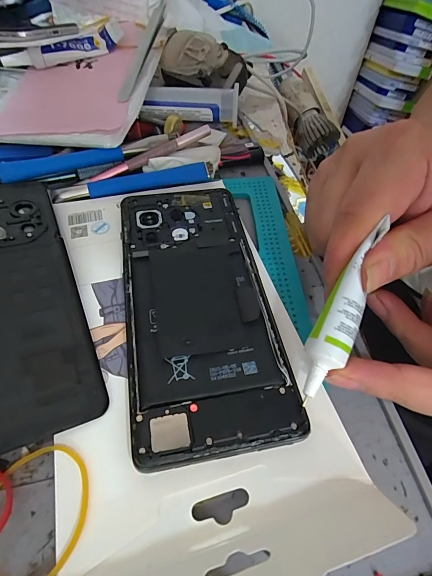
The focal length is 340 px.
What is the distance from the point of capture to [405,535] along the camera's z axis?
4.12 inches

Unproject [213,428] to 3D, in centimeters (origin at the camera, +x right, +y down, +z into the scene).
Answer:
(-0.1, 5.7, 13.8)

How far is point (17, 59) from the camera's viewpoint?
0.286 meters

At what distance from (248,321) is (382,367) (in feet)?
0.204

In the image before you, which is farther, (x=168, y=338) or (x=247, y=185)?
(x=247, y=185)

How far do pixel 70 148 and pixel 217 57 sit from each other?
0.156 meters

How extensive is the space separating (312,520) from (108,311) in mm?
130

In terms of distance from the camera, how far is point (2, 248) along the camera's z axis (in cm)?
18.6

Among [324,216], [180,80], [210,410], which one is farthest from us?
[180,80]

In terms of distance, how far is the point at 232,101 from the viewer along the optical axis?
0.966ft

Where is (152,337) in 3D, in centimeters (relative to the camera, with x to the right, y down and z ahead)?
(-3.0, 2.3, 16.1)

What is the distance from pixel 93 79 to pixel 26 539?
32.0 cm

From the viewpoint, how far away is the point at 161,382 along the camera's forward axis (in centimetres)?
14.8

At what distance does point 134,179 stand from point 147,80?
0.118 m

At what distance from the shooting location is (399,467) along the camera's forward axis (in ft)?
0.481

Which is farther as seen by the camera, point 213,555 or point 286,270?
point 286,270

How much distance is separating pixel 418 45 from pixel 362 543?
1037mm

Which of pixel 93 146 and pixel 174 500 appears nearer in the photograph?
pixel 174 500

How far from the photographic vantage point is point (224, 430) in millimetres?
138

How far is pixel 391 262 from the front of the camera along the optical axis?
0.150 m

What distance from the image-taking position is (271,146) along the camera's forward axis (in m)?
0.298

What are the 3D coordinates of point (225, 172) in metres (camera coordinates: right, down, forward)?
(0.007, -0.091, 0.265)

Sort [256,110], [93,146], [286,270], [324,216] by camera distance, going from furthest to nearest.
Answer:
[256,110], [93,146], [286,270], [324,216]
